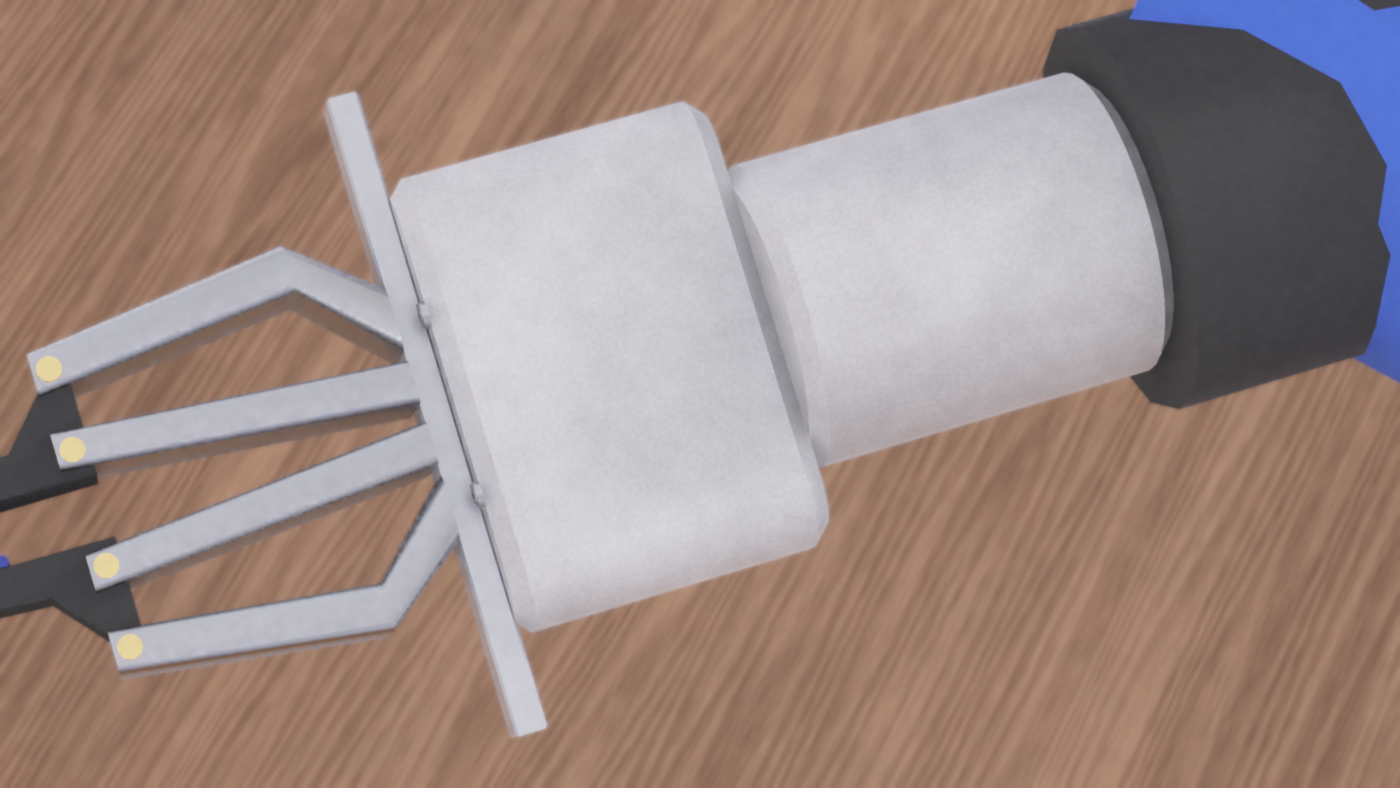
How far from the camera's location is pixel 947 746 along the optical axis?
5.094ft

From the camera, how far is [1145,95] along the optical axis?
0.681 meters

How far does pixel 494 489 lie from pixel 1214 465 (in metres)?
0.984

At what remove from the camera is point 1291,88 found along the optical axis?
26.83 inches

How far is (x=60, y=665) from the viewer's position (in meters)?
1.584

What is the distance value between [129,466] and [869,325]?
13.7 cm

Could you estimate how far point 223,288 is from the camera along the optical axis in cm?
67.2

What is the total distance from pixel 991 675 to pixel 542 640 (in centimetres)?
19.0

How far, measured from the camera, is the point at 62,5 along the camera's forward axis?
1.779 meters

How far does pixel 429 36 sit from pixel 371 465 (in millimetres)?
1109

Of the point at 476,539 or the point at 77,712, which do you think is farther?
the point at 77,712

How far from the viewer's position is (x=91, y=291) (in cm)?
168.8

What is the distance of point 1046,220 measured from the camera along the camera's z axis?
0.679m

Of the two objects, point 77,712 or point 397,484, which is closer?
point 397,484

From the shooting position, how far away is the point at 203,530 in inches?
26.21

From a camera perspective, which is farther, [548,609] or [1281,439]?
[1281,439]

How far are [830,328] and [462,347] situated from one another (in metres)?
0.066

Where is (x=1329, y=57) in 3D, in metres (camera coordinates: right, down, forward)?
(0.115, -0.061, 0.683)

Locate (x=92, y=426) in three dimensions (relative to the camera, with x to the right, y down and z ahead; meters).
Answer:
(-0.108, 0.006, 0.666)

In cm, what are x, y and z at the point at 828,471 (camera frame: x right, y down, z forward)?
(5.6, 3.4, 162.7)

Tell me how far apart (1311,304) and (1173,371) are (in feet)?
0.101
